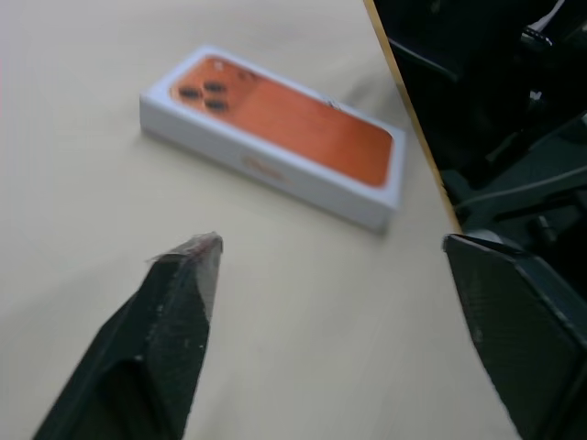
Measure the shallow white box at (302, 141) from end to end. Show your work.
Real size ≈ 16.0 cm
Edge pixels: (160, 80), (400, 184)
Apparent size = √((400 - 160)² + (184 - 80)²) = 262 px
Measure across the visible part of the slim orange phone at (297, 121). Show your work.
Real size ≈ 14.0 cm
Edge pixels: (186, 73), (388, 161)
Apparent size = √((388 - 186)² + (161 - 73)²) = 220 px
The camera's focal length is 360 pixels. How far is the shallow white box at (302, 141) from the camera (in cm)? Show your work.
Depth = focal length × real size / apparent size = 360 × 16.0 / 262 = 22.0 cm
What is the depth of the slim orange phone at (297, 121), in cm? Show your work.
Depth = focal length × real size / apparent size = 360 × 14.0 / 220 = 22.9 cm
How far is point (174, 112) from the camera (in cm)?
20.3
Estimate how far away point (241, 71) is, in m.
0.242
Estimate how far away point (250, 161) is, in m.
0.209
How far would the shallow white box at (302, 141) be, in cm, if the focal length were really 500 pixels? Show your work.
Depth = focal length × real size / apparent size = 500 × 16.0 / 262 = 30.5 cm
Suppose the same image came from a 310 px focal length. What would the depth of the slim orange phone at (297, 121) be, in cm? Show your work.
Depth = focal length × real size / apparent size = 310 × 14.0 / 220 = 19.7 cm
